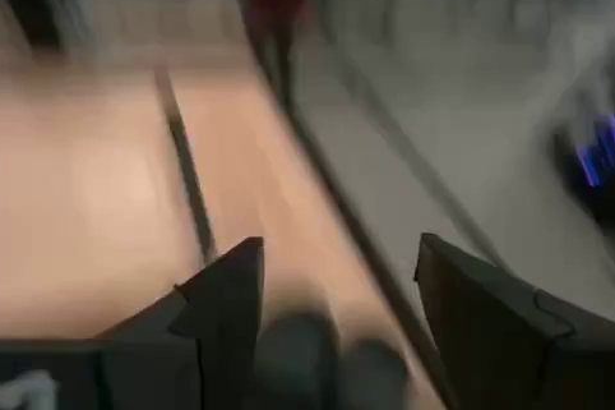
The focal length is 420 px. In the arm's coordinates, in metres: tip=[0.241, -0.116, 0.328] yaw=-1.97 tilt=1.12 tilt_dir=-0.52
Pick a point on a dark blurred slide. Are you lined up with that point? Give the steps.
Dark blurred slide: pixel (310, 358)
Spot straight below the gripper: below the image
Gap right in the image: about 0.074 m
Gap up in the image: about 0.083 m
Image right, in the arm's axes = (cos(yaw), sin(yaw)) = (cos(-1.97), sin(-1.97)) = (-0.389, -0.921)
Image up, in the arm's axes = (-sin(yaw), cos(yaw)) = (0.921, -0.389)
Move = gap right * image right + gap up * image up = 0.074 * (-0.389, -0.921) + 0.083 * (0.921, -0.389) = (0.048, -0.100) m
New position = tip + move = (0.241, -0.116) + (0.048, -0.100) = (0.289, -0.216) m
Distance to move = sqrt(0.048^2 + (-0.100)^2) = 0.111 m
Lined up (within 0.02 m)? 0.111 >= 0.02, so no
